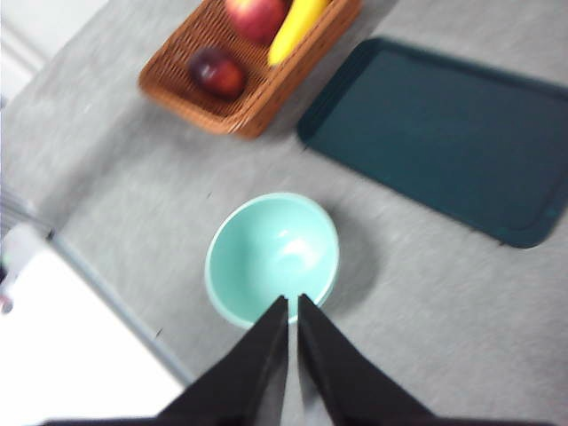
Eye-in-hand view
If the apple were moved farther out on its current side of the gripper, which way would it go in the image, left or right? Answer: left
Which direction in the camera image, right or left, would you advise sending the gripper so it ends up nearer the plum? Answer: left
